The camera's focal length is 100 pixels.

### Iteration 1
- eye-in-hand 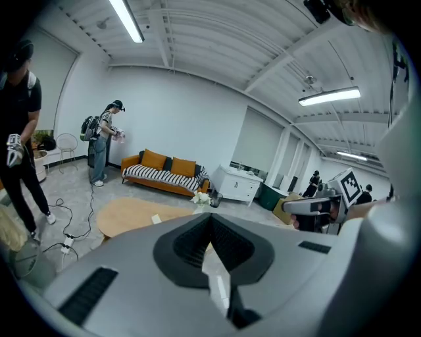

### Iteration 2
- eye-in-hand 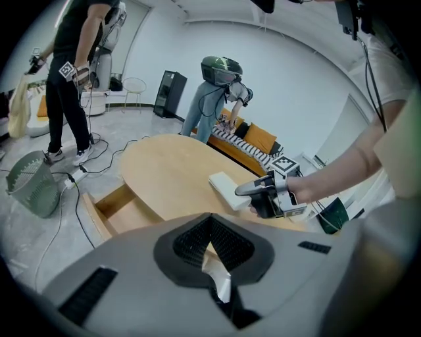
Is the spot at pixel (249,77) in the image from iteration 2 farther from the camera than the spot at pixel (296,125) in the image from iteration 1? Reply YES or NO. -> NO
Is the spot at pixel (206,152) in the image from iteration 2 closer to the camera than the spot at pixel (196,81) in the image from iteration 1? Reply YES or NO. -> YES
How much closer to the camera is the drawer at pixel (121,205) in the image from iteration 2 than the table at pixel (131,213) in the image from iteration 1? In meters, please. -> 0.40
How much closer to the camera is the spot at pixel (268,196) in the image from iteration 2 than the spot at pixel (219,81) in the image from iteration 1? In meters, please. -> 1.59
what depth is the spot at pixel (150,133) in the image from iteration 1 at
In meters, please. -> 2.00
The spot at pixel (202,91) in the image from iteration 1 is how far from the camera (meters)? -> 2.01
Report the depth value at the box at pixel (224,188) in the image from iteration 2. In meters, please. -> 0.31
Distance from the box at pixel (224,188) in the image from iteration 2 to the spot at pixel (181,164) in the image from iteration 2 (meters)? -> 0.19
